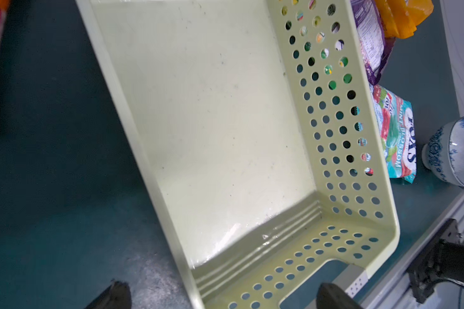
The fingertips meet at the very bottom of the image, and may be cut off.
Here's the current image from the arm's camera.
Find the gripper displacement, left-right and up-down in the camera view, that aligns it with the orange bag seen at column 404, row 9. Right by 24.9 centimeters; up by 14.8 centimeters.
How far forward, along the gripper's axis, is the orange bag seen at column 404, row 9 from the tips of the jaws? 29.3 centimeters.
